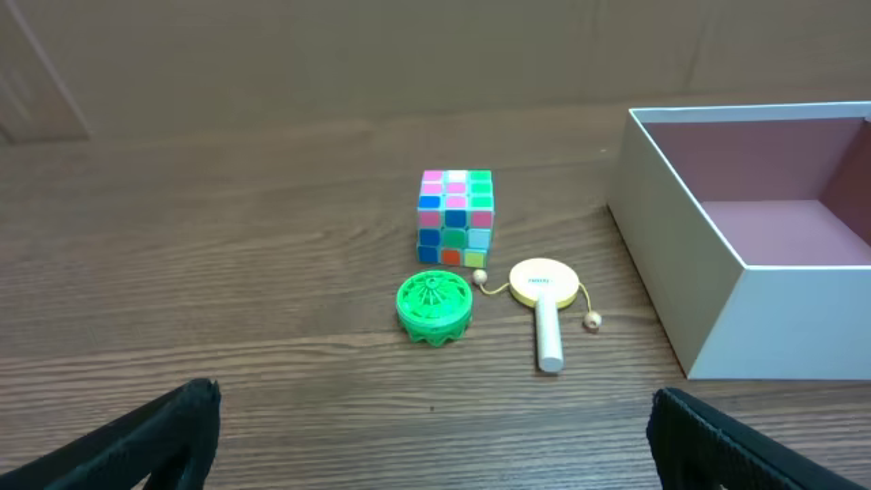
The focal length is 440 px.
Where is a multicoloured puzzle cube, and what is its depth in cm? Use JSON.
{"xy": [455, 203], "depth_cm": 32.7}
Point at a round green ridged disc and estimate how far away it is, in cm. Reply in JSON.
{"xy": [433, 297], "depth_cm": 30.2}
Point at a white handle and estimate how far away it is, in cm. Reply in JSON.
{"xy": [546, 305], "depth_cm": 30.6}
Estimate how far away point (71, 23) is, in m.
0.500
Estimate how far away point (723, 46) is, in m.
0.574
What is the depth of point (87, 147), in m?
0.566
